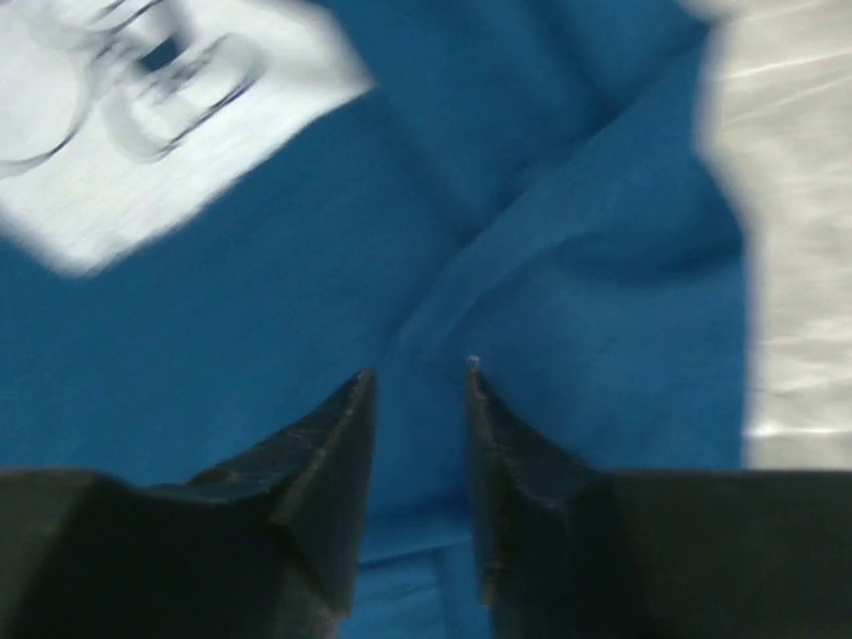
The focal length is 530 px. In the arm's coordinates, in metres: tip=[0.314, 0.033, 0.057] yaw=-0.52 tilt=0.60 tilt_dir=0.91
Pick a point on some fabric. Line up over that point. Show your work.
Fabric: at (510, 207)
Where the gripper would land: (411, 332)
Gap right in the picture ≈ 0.035 m
Gap up in the picture ≈ 0.045 m
Picture right, in the arm's axes = (cos(yaw), sin(yaw)) = (cos(-0.52), sin(-0.52)) = (0.868, -0.497)
Picture up, in the arm's axes = (-sin(yaw), cos(yaw)) = (0.497, 0.868)
Move = gap right * picture right + gap up * picture up = 0.035 * (0.868, -0.497) + 0.045 * (0.497, 0.868) = (0.053, 0.022) m
Target = tip + move = (0.314, 0.033) + (0.053, 0.022) = (0.367, 0.055) m
Length of the move = sqrt(0.053^2 + 0.022^2) = 0.057 m
Lined up to begin with (within 0.02 m)? 0.057 >= 0.02, so no
